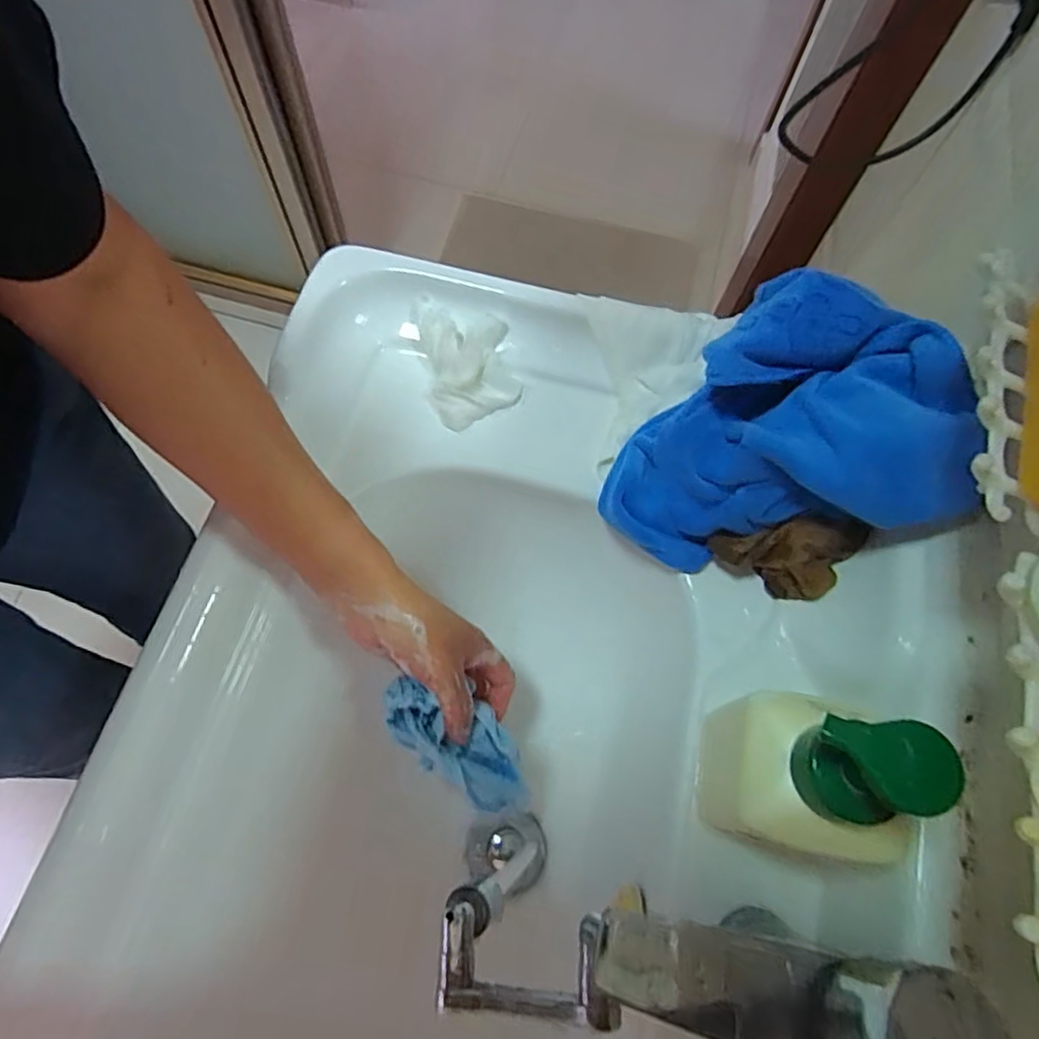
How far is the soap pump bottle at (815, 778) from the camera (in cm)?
30.7
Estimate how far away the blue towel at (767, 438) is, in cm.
42.7
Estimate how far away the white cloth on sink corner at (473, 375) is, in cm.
51.1
